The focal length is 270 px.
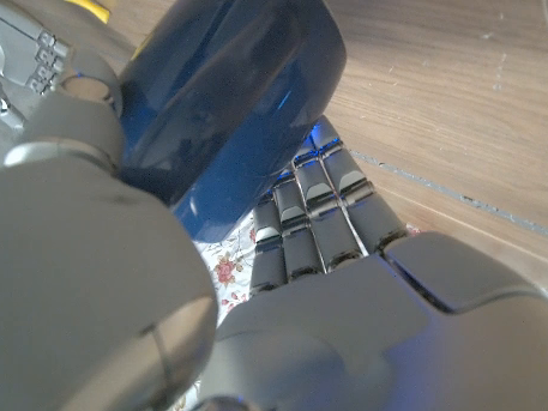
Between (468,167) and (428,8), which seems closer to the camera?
(428,8)

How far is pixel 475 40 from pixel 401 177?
0.24 m

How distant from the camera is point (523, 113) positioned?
0.17m

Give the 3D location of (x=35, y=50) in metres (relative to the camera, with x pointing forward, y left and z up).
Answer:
(0.403, 0.326, 0.195)

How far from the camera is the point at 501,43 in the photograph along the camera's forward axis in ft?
0.45

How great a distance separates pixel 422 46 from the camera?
0.17 meters

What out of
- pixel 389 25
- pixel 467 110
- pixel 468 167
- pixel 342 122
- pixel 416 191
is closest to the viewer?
pixel 389 25

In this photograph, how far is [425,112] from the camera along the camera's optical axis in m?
0.22

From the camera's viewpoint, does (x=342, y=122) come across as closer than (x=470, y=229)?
Yes

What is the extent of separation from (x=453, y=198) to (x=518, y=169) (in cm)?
12.1

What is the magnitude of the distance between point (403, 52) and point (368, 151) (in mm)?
179

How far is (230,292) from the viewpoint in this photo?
2.227 feet

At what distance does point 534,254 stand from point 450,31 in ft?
1.25

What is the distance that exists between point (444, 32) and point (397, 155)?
0.18 meters

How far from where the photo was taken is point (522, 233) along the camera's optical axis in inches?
12.43

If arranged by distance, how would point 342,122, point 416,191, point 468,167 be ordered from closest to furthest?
point 468,167 < point 342,122 < point 416,191

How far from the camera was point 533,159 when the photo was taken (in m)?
0.20

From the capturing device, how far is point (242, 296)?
65.9cm

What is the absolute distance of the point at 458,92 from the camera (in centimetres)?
18.1

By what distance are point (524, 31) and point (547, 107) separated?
0.06 meters

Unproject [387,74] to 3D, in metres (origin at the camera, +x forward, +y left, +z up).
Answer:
(0.206, -0.090, 0.094)

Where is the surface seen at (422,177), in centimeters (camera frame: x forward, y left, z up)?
(33.3, -19.3, 3.3)
